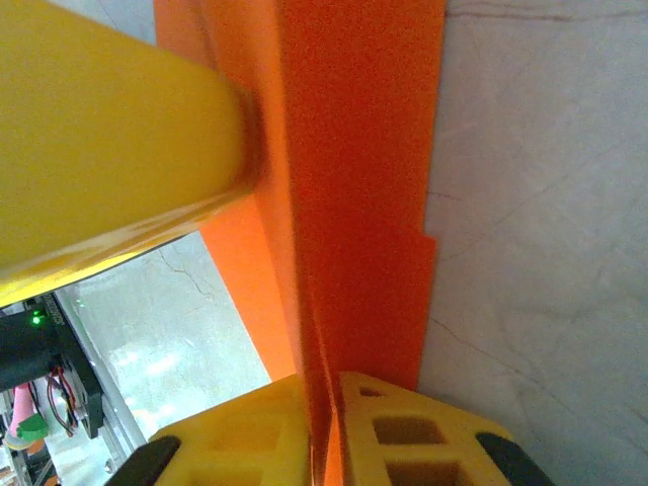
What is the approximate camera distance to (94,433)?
0.332 meters

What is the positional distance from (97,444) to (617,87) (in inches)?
17.06

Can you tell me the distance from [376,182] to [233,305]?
0.073 metres

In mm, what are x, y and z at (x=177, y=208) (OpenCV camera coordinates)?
(-17, -4, 49)

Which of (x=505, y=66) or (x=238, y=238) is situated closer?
(x=505, y=66)

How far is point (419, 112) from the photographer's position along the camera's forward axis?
6.6 cm

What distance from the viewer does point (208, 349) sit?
14.9cm

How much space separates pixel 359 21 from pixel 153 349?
17.9cm

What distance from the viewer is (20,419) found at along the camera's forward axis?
0.638 metres

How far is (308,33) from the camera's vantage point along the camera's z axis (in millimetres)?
67

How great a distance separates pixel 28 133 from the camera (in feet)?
0.130

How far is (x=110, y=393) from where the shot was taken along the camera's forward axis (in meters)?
0.283

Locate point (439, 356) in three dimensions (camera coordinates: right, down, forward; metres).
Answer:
(0.023, 0.021, 0.075)

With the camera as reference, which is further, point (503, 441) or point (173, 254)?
point (173, 254)

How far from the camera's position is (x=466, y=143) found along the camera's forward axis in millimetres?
63

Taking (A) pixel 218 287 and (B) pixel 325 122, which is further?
(A) pixel 218 287

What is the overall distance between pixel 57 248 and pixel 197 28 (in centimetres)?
7.9
